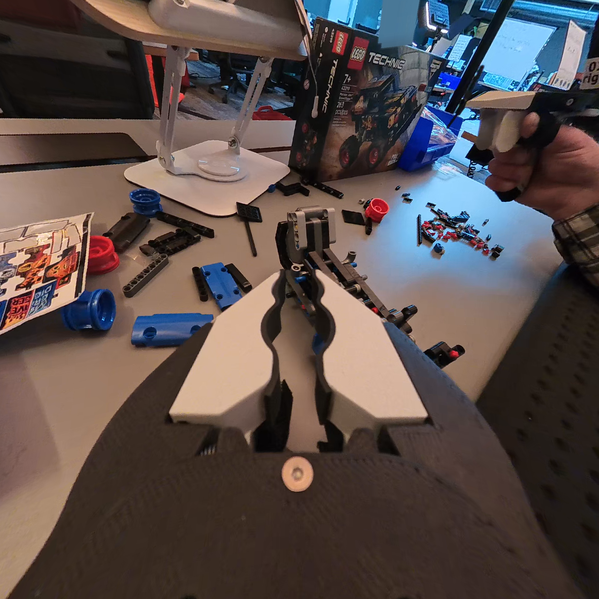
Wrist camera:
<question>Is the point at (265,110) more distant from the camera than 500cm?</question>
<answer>no</answer>
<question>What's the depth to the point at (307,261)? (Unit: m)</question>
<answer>~0.20m</answer>
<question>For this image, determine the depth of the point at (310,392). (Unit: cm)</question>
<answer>~19cm</answer>
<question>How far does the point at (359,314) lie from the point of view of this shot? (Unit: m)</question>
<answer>~0.10m</answer>
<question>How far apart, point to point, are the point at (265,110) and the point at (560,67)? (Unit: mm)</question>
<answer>~2036mm</answer>
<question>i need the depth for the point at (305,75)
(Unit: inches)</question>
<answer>~15in</answer>
